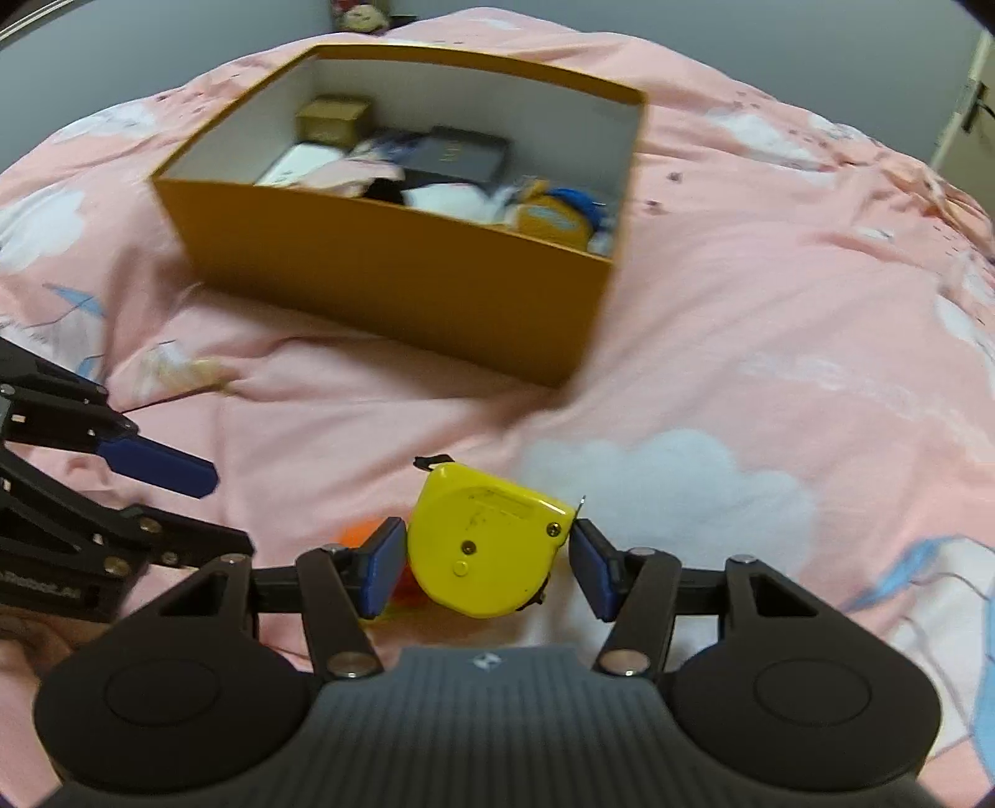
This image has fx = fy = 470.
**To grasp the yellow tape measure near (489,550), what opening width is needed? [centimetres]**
4.8 cm

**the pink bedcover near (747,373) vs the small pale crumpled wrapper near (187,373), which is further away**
The small pale crumpled wrapper

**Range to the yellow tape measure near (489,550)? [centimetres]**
14.0 cm

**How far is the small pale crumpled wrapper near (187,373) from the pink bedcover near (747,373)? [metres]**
0.316 m

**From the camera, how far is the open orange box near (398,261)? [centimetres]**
24.3 cm

